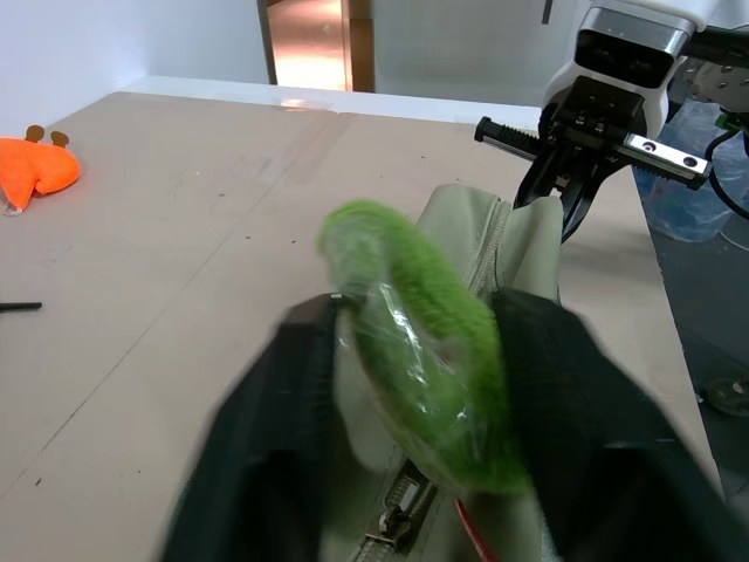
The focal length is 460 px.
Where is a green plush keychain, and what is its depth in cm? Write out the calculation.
Position in the image: (425, 334)
Endpoints: (377, 203), (482, 491)
Span in the image = sqrt((482 - 377)**2 + (491 - 203)**2) = 307 px
Physical span ~ 7.0 cm
Distance = focal length * physical span / span in the image = 460 * 7.0 / 307 = 10.5 cm
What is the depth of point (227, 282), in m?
0.38
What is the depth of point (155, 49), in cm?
79.4
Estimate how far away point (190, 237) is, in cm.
42.7
